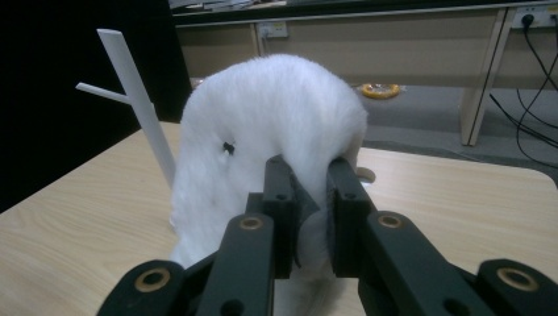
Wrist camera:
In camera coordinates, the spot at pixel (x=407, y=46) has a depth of 138 cm.
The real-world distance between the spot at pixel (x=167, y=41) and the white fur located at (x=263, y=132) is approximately 145 cm.
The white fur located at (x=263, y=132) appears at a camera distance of 12 cm.
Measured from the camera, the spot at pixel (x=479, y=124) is 143 cm away.
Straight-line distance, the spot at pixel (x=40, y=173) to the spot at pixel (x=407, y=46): 159 cm.
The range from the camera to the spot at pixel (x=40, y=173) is 91 cm.
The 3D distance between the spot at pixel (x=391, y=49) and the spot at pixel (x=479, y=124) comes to 58 cm.
